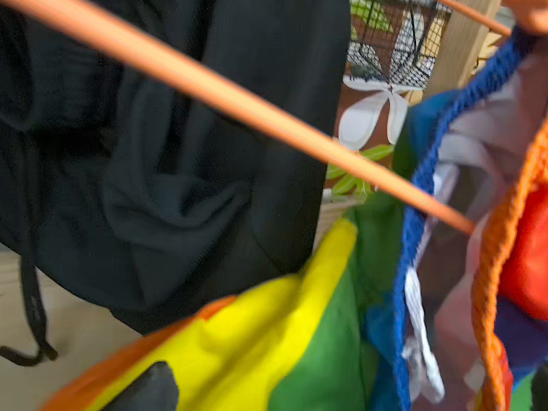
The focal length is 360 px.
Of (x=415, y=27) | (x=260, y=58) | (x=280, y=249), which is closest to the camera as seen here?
(x=260, y=58)

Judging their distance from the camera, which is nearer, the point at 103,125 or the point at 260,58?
the point at 260,58

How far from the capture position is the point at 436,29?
59.5 centimetres

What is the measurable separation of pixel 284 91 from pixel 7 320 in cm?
43.8

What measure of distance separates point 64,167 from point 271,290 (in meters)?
0.240

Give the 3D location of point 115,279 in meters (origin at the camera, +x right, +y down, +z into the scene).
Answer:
(-0.115, 0.051, 0.313)

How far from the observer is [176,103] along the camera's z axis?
0.202 m

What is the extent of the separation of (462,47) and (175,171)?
13.00 inches

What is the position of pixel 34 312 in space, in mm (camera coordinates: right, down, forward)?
(-196, 83, 365)

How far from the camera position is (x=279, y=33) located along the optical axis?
0.532 ft

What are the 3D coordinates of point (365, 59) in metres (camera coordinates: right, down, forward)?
(0.160, -0.238, 0.601)

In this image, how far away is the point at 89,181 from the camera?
33.9cm

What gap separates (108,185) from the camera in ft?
0.690

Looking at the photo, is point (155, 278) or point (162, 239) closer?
point (162, 239)

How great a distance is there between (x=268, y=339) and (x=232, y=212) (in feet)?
0.238

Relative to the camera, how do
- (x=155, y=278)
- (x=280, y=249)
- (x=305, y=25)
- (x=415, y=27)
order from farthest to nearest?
(x=415, y=27)
(x=155, y=278)
(x=280, y=249)
(x=305, y=25)

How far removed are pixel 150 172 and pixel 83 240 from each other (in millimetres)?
157

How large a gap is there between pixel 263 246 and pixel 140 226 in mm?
66

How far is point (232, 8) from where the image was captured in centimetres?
16.2

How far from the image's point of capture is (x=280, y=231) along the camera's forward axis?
0.679ft

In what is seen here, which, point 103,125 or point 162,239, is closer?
point 162,239

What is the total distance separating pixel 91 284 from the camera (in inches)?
12.54

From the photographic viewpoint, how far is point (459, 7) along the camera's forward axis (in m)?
0.288
